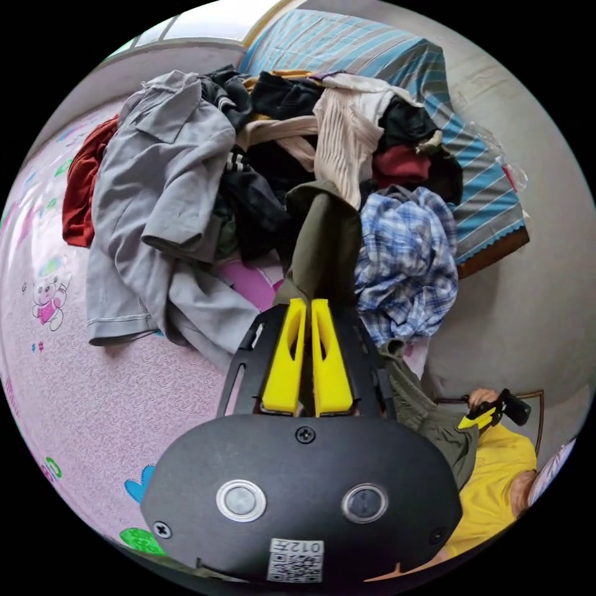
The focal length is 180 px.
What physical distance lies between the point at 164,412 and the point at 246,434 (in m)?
0.218

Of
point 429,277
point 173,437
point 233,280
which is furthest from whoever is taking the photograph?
point 429,277

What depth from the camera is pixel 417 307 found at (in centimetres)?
37.2

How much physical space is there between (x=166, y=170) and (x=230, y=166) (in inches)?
4.73

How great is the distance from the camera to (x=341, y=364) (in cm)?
7.8

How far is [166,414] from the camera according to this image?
0.160 meters

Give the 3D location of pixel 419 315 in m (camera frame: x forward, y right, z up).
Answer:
(0.367, 0.292, -0.030)

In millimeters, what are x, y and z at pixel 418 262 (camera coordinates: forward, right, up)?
(330, 261, 87)

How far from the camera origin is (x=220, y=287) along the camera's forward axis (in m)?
0.231

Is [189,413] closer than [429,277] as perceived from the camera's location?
Yes

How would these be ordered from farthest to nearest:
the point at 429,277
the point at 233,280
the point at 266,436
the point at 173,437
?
the point at 429,277 > the point at 233,280 > the point at 173,437 > the point at 266,436

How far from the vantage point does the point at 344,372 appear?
74 mm

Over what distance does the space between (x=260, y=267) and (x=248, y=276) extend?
0.099 ft

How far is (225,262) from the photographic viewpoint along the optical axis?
274 mm

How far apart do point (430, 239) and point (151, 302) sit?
52.0 cm

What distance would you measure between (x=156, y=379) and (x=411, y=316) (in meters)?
0.500

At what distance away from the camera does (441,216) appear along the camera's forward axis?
36.9 centimetres

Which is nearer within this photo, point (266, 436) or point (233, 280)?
point (266, 436)

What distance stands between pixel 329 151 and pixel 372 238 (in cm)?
24.8

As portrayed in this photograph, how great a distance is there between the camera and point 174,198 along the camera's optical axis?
0.154 m

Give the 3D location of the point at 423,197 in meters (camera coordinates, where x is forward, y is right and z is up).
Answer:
(0.348, 0.332, 0.282)

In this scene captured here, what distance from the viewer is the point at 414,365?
1.389ft

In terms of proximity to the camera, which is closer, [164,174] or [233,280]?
[164,174]
